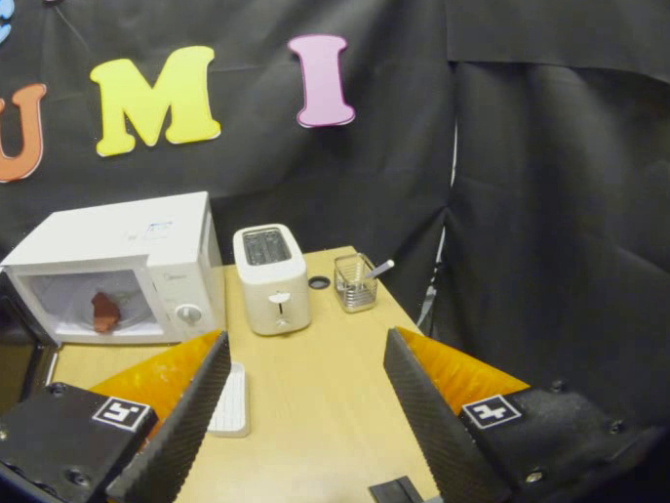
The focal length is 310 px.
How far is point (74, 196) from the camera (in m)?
0.763
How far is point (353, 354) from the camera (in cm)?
53.6
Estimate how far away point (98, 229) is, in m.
0.543
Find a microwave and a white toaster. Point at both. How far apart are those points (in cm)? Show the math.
Microwave: at (116, 262), depth ≈ 44.0 cm
White toaster: at (272, 269), depth ≈ 56.8 cm
Offset in the image plane ≈ 24.6 cm
Depth offset = 56.8 − 44.0 = 12.8 cm
Total distance = √(offset in the image plane² + depth offset²) = √(24.6² + 12.8²) = 27.7 cm
